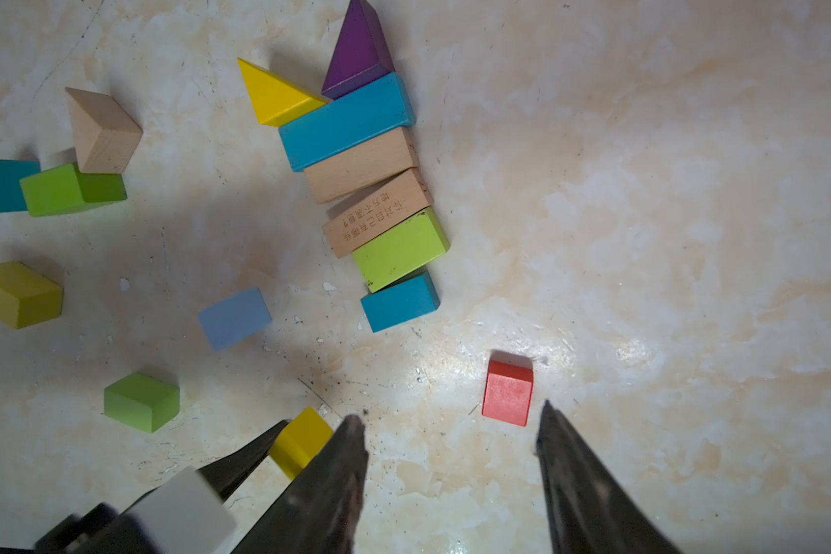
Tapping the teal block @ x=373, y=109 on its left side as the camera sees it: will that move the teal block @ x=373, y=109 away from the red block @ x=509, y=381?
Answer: no
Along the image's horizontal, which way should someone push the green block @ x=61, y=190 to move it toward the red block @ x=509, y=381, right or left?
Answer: right
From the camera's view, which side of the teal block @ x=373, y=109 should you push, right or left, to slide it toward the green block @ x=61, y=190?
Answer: right
